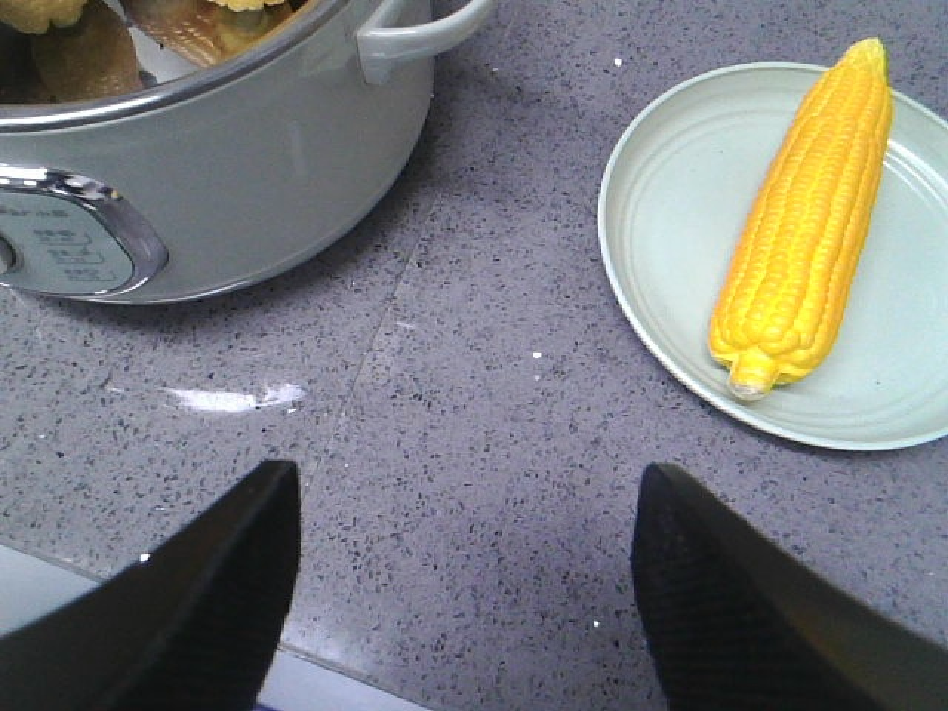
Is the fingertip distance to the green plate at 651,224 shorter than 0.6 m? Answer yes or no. yes
